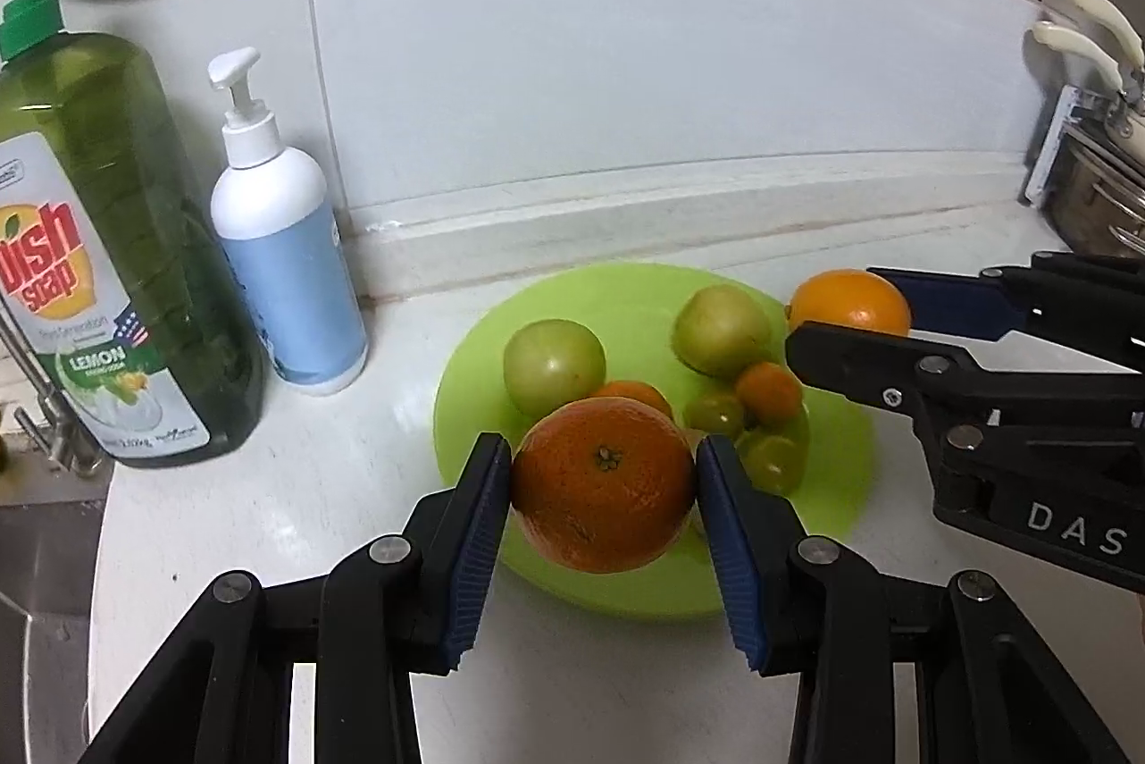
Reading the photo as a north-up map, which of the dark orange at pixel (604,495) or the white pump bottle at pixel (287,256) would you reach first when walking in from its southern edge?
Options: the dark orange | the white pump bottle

the dark orange

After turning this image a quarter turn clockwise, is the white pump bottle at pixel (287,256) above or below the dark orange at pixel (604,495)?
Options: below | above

above

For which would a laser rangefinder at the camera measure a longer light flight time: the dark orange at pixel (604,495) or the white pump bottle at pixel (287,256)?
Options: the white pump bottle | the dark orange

the white pump bottle

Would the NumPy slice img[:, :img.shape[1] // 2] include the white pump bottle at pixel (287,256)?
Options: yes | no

yes

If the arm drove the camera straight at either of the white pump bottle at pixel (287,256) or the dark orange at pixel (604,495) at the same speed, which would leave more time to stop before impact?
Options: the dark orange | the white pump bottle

the white pump bottle

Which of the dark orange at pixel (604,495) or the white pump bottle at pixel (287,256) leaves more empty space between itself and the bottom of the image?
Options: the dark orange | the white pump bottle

the white pump bottle

